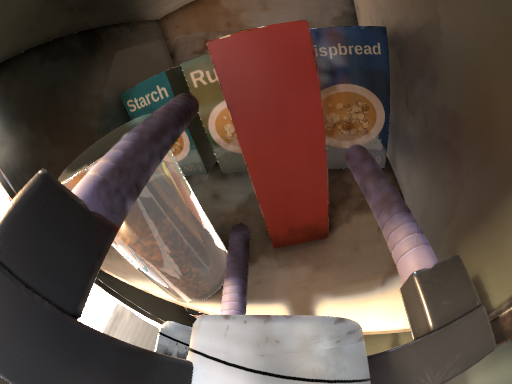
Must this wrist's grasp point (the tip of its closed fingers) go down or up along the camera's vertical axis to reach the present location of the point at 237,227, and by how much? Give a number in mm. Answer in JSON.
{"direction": "down", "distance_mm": 46}

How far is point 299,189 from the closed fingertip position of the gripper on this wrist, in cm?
3.4

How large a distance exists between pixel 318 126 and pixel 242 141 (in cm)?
4.8

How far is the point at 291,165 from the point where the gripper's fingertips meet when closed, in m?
0.020

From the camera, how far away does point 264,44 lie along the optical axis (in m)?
0.089

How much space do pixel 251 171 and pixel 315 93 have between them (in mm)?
66

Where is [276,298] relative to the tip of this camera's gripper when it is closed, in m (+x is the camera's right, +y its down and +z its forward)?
(0.013, 0.106, 0.018)

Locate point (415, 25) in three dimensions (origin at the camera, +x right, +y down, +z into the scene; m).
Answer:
(0.131, -0.136, 0.093)

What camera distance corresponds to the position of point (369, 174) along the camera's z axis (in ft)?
0.320

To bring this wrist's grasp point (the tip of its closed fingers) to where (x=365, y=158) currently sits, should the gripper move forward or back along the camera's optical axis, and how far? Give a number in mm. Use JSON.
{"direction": "back", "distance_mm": 34}

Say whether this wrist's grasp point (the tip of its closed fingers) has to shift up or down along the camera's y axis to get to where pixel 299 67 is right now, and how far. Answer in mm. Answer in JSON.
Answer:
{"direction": "up", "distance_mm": 51}

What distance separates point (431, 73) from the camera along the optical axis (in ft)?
0.323

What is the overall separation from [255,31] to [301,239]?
171 mm

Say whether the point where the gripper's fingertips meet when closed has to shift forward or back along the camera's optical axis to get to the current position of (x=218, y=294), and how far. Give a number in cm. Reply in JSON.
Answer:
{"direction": "forward", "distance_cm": 3.2}

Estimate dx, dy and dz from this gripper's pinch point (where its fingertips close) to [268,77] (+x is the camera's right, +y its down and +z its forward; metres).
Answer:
(0.002, -0.045, -0.039)

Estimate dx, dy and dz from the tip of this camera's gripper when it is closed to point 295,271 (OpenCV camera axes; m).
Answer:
(0.031, 0.088, 0.033)

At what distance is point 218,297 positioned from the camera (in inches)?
6.68

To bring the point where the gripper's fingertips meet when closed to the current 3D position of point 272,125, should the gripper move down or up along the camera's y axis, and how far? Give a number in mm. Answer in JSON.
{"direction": "up", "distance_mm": 23}

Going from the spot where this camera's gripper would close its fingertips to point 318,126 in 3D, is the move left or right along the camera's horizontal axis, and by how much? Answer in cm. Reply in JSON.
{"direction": "right", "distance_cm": 3.4}

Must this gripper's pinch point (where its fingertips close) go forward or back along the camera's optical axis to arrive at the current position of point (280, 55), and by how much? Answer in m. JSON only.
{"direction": "back", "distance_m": 0.047}
